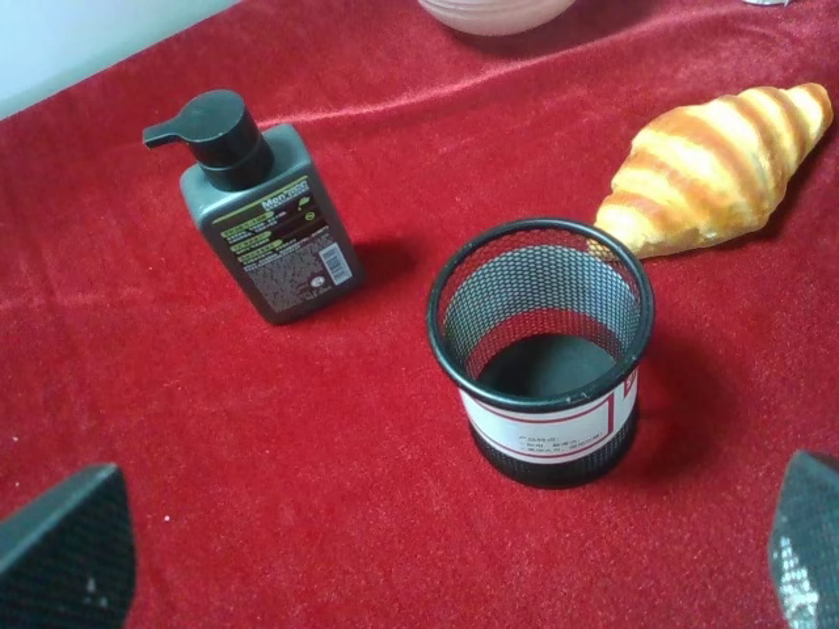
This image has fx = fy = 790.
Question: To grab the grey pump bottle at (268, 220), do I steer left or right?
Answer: left

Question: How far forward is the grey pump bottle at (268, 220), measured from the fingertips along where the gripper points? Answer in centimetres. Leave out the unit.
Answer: 28.1

